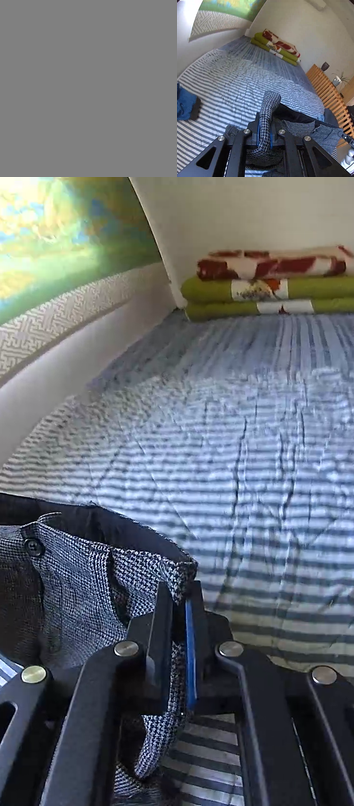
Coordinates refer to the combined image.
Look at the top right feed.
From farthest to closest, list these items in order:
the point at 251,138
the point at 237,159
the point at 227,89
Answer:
the point at 227,89 > the point at 251,138 > the point at 237,159

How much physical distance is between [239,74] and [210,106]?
285 mm

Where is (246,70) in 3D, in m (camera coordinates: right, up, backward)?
(-0.137, 0.130, -0.574)

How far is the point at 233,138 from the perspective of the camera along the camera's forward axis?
67 mm

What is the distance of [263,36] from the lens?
1.073 m

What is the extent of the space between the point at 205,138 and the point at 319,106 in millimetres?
975

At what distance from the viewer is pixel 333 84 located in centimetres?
91.2

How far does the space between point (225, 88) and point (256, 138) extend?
37.4cm

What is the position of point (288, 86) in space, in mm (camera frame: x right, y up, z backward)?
(193, 15, -695)

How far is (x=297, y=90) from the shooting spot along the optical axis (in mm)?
737

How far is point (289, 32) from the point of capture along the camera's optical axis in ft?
4.385

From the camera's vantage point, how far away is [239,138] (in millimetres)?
64

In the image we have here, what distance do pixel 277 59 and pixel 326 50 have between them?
1395 mm

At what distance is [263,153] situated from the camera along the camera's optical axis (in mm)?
63

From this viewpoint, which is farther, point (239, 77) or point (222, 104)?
point (239, 77)

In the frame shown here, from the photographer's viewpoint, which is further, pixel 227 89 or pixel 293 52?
pixel 293 52

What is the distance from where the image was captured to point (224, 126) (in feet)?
0.871
